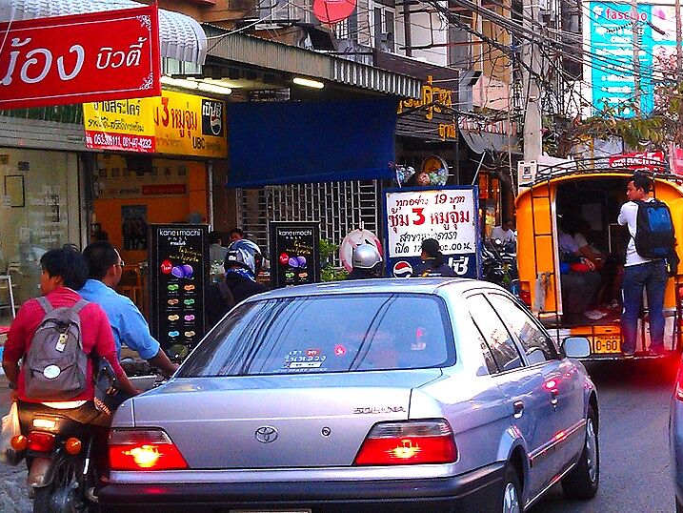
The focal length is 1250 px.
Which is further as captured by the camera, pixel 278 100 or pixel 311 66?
pixel 278 100

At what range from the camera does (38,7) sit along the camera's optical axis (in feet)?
36.6

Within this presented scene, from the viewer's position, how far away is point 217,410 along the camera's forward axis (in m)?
5.43

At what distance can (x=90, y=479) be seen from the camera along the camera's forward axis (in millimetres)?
6571

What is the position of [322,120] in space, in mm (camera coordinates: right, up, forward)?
(-291, 2075, 19072)

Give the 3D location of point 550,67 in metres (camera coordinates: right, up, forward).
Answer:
(4.21, 3.82, 25.08)

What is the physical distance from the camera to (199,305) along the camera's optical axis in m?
14.7

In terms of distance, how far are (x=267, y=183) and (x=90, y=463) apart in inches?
507

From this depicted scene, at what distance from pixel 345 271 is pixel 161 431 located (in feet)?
42.0

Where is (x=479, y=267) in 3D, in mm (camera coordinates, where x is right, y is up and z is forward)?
(1790, -142, 16123)

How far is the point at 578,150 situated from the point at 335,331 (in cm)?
2643

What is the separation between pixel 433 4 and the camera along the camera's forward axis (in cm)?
1717

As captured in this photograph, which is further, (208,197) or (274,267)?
(208,197)

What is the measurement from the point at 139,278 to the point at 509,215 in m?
15.8

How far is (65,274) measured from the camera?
6.53 m

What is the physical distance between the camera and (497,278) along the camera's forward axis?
77.9 ft

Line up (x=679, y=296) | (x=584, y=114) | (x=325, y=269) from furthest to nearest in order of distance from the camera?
(x=584, y=114)
(x=325, y=269)
(x=679, y=296)

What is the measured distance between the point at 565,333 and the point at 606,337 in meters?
0.46

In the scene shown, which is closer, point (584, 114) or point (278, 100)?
point (278, 100)

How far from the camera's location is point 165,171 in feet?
62.0

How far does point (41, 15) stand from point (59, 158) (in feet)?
16.0

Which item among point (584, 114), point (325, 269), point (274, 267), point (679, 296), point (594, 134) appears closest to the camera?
point (679, 296)

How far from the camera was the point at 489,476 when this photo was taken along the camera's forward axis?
5.50m
